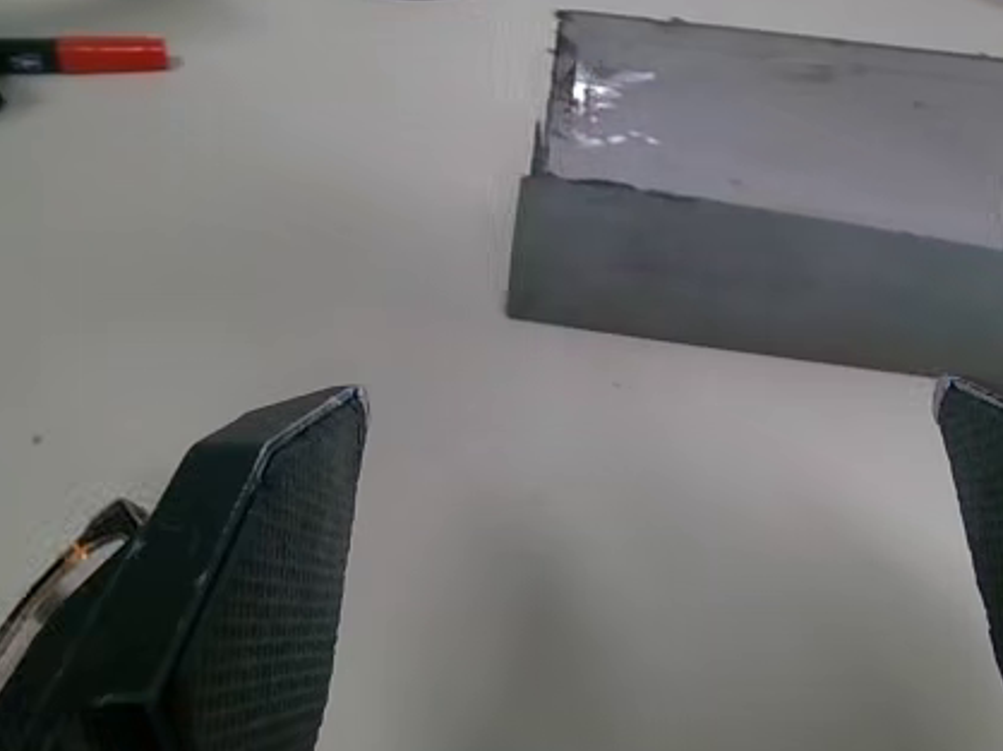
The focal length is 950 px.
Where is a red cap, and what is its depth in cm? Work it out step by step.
Pixel: (80, 53)
Edge pixels: (58, 55), (166, 55)
Span in the image = 166 - 58 = 108 px
Actual span ≈ 3.2 cm
Distance = focal length × actual span / span in the image = 950 × 3.2 / 108 = 28.1 cm
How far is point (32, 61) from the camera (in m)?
0.296
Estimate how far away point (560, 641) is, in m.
0.164
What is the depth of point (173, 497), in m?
0.069
